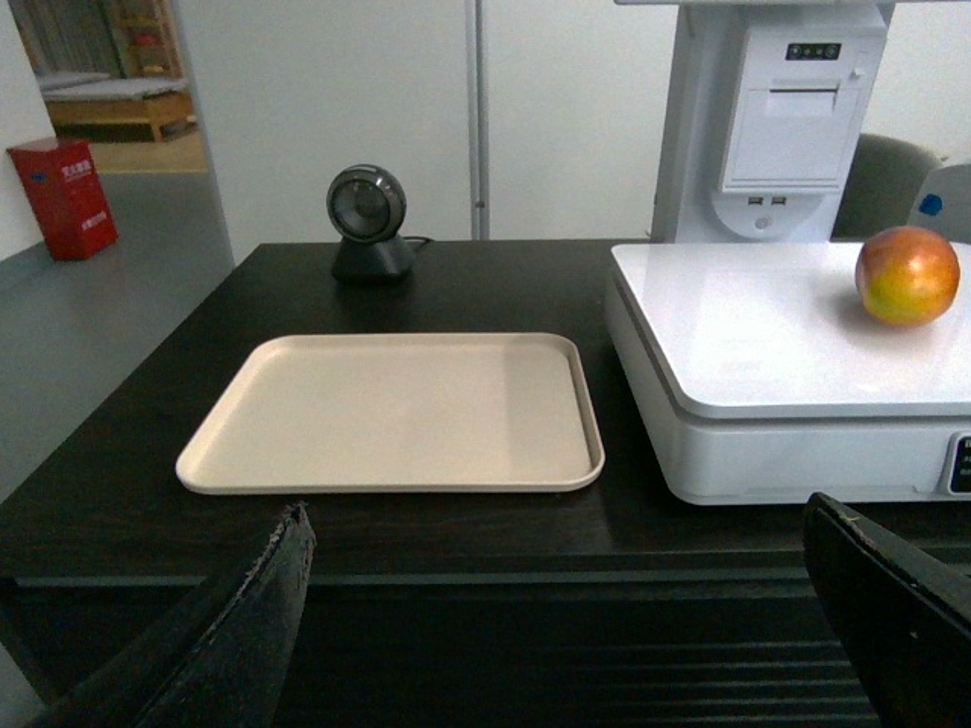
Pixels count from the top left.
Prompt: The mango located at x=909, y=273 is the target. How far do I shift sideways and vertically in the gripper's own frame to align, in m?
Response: It's 0.262 meters right and 0.075 meters down.

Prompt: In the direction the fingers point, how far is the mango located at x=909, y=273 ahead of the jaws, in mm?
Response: 305 millimeters more.

